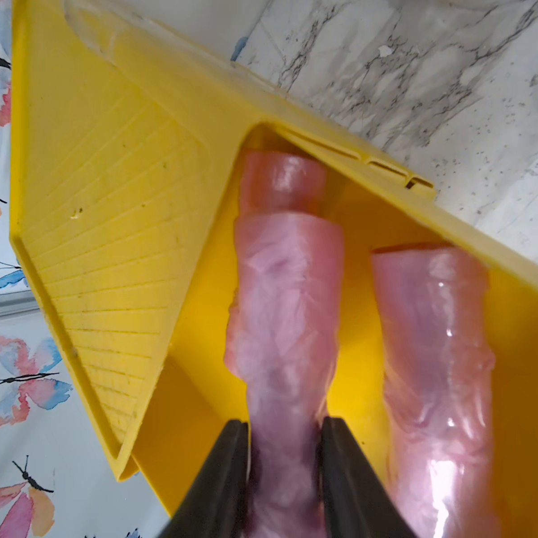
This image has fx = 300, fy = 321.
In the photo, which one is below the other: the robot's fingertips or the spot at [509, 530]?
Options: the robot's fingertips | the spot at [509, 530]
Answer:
the spot at [509, 530]
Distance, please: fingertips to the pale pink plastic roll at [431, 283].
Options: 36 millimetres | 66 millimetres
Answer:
66 millimetres
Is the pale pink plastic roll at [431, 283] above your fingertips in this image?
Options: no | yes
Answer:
yes
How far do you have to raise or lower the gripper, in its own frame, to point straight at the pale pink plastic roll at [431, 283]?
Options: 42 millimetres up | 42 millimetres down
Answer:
42 millimetres up
